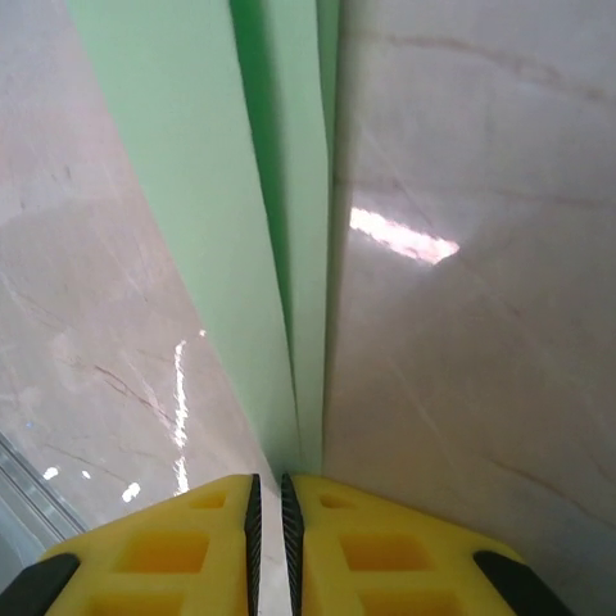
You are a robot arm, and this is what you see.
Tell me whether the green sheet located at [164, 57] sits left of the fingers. yes
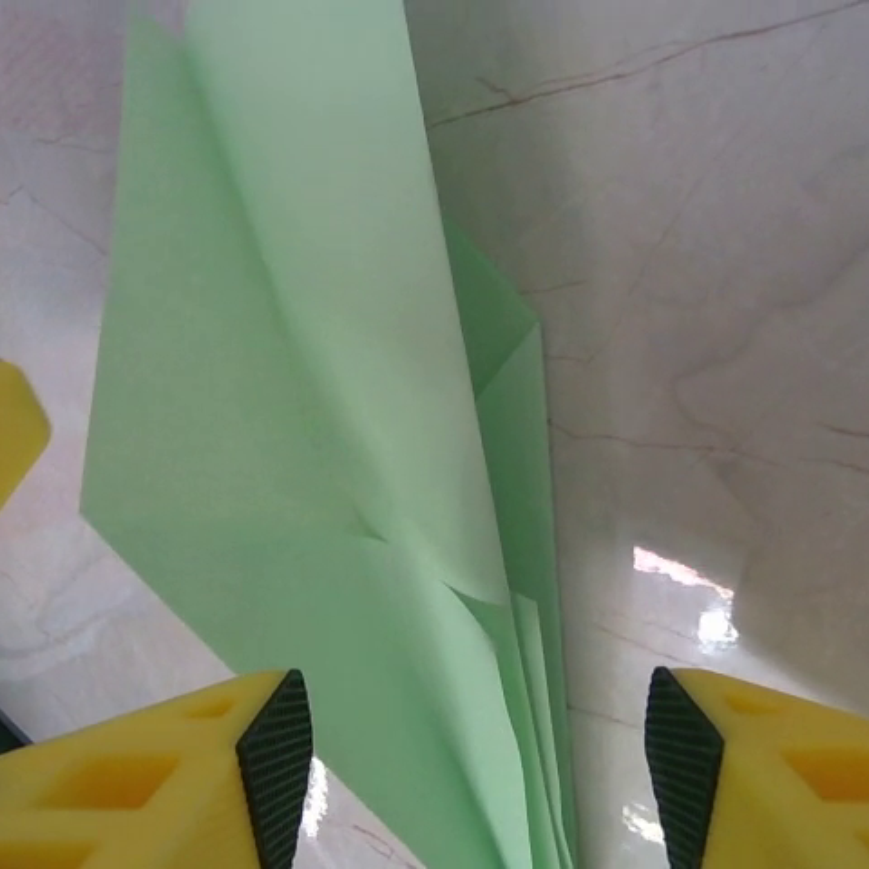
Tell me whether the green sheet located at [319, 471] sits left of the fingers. yes
